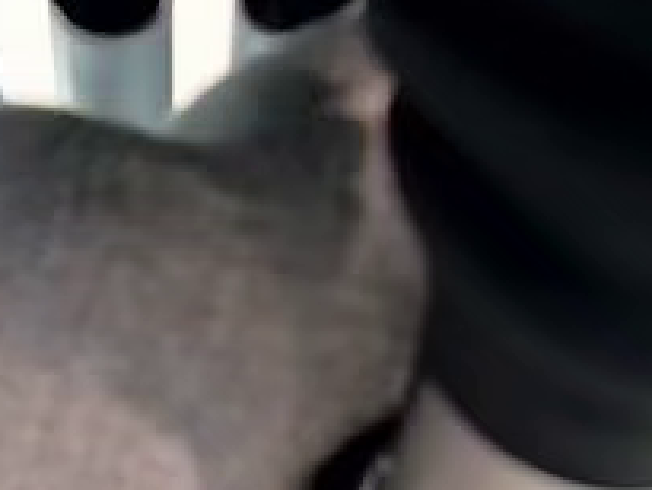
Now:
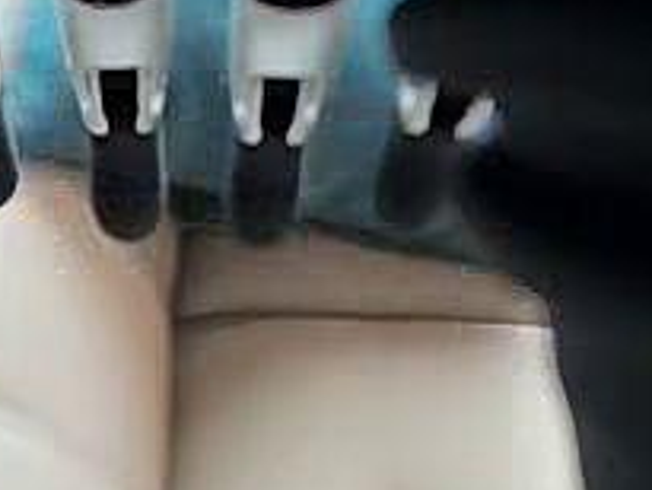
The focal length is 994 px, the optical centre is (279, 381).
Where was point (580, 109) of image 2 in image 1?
on the gripper
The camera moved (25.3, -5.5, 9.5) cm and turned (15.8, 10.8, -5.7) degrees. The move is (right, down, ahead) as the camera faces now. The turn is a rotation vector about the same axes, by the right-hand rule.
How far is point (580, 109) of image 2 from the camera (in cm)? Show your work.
Same point in image 1: it moves with the camera, so can't triangulate
Depth: about 5.8 cm
